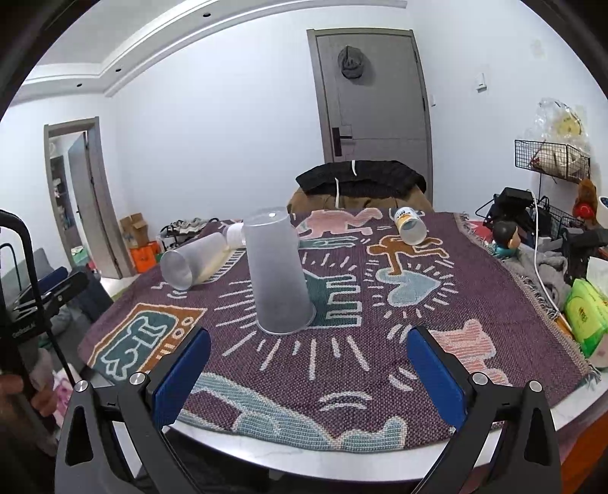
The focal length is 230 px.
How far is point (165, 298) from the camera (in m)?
0.40
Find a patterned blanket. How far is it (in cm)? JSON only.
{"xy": [334, 385], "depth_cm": 21.5}
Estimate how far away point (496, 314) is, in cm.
24.5
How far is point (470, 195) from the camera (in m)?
1.09
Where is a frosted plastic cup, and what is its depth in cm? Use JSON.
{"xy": [284, 306], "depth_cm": 28.2}
